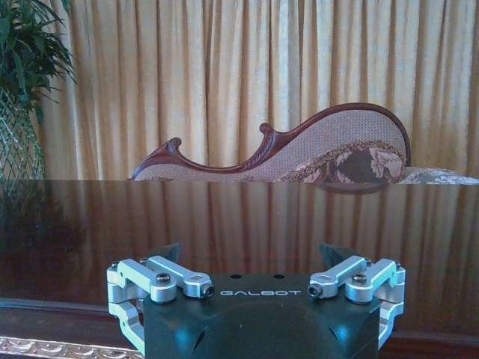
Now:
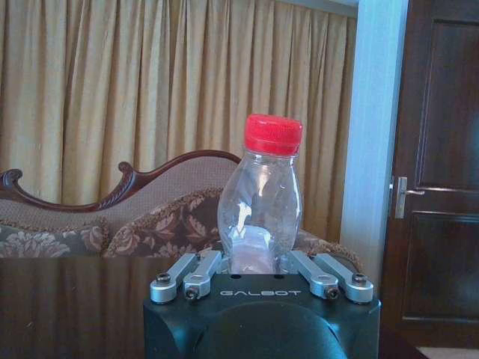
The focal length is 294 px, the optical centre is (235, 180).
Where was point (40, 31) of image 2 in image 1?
[182, 15]
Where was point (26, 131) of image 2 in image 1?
[177, 107]
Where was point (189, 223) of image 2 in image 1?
[337, 178]
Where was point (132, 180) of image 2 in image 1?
[273, 140]
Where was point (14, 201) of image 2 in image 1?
[178, 165]
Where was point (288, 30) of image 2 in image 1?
out of view
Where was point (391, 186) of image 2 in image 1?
out of view
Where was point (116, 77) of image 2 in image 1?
[248, 45]
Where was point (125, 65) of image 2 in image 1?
[255, 31]
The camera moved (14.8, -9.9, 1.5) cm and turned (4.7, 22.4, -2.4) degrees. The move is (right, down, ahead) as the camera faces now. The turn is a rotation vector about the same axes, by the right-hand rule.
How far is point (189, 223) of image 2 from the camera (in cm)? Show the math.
Same point in image 1: (337, 178)
Lens distortion: small
Corrected for the turn = (337, 178) rotated by (-4.7, -22.4, 2.4) degrees = (218, 204)
Disparity in x = 218 - 189 = 29 px
Pixels from centre = 218 - 235 = -17 px
Depth = (focal length · move right - pixels from centre · move ahead) / disparity = (294 · 14.8 - (-17) · 1.5) / 29 = (4351.2 - (-25.5)) / 29 = 4376.7 / 29 = 150.9 cm
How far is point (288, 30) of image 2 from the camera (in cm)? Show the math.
Same point in image 1: out of view, so can't triangulate
Depth ≈ 245.8 cm
